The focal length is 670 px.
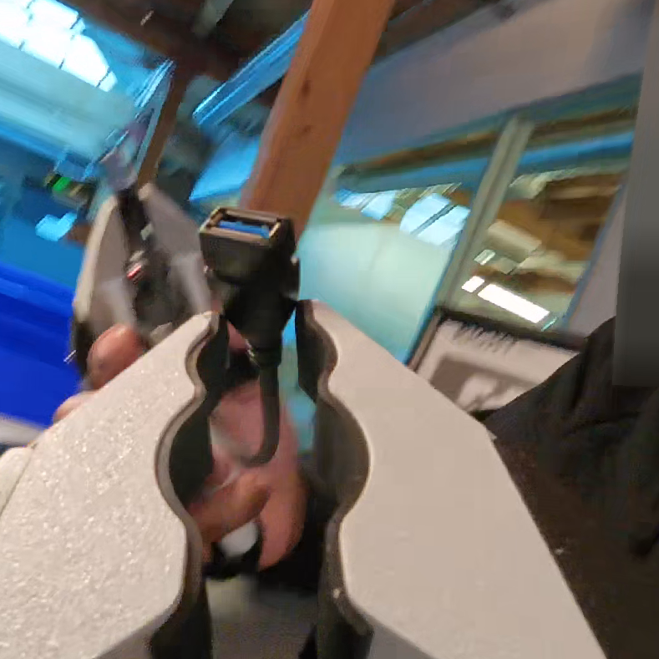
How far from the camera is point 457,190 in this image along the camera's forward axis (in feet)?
15.156

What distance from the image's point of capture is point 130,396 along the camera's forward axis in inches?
3.98

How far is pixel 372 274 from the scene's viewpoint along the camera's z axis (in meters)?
4.456

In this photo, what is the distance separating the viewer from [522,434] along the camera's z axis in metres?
0.463

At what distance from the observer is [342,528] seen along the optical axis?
0.263 feet

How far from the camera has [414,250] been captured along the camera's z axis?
4203 mm

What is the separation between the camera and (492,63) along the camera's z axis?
3.874 meters

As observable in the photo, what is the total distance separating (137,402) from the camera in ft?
0.328
